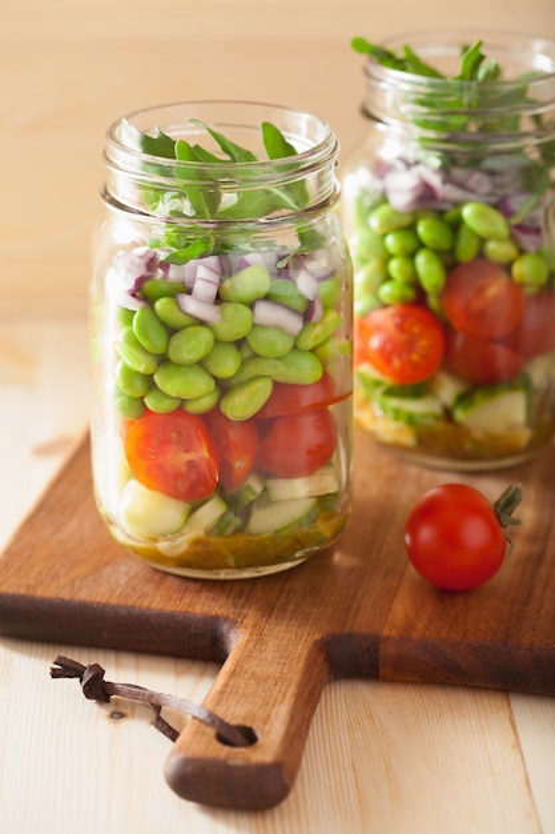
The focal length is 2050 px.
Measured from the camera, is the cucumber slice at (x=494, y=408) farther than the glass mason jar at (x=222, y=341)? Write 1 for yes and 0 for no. 1
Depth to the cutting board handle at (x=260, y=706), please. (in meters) Around 0.531 m.
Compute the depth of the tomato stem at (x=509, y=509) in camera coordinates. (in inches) Around 23.3 in.
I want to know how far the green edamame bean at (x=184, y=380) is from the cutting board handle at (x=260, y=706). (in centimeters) Around 9.0 cm.
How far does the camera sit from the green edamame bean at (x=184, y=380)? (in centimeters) Around 55.1 cm.
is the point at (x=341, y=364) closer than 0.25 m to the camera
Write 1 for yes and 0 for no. 0
